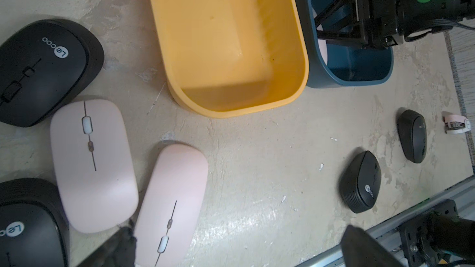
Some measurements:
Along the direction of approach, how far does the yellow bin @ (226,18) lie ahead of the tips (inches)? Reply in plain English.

The along-axis distance from the fingertips to the yellow bin @ (226,18) works out to 9.6in.

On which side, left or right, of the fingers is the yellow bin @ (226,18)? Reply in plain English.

Measured against the claw, the yellow bin @ (226,18) lies left.

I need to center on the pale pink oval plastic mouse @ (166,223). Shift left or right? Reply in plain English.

To line up with the pale pink oval plastic mouse @ (166,223), the gripper must shift left.

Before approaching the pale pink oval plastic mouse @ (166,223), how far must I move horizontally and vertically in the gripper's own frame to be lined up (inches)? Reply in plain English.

To line the gripper up with the pale pink oval plastic mouse @ (166,223) in its own frame, it should move 3.0in to the left and 3.7in down.

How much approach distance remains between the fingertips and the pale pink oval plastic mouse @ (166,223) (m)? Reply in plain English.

The approach depth from the fingertips to the pale pink oval plastic mouse @ (166,223) is about 0.080m.

